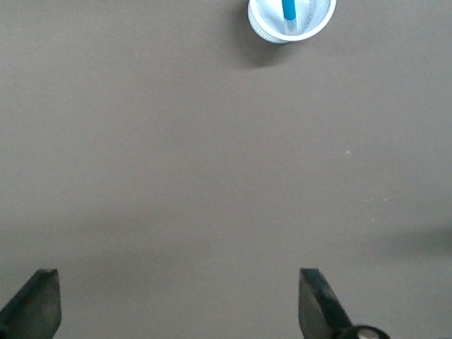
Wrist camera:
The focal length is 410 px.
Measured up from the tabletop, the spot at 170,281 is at 0.0 cm.
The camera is 54.4 cm above the tabletop.
